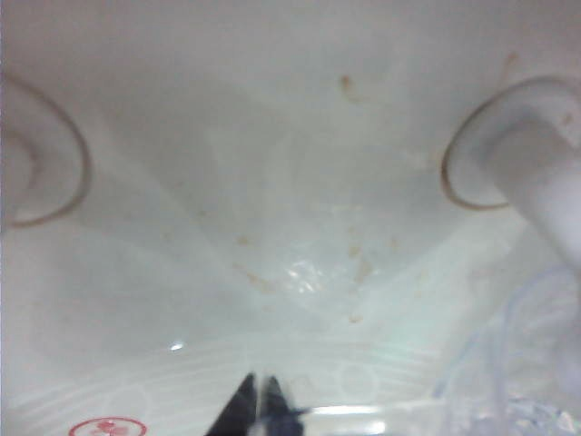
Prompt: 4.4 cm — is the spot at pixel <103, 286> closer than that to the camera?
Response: nope

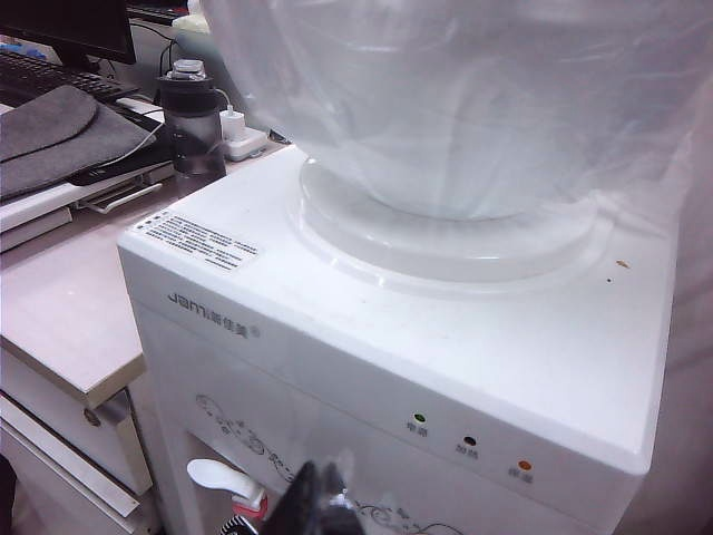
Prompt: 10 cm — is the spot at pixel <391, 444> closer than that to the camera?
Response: nope

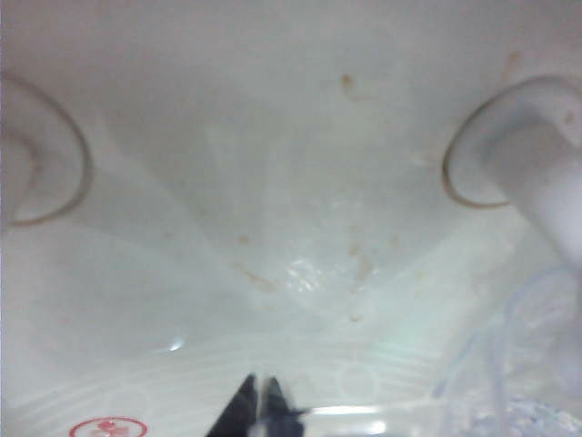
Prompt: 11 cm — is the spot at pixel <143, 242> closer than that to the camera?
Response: yep

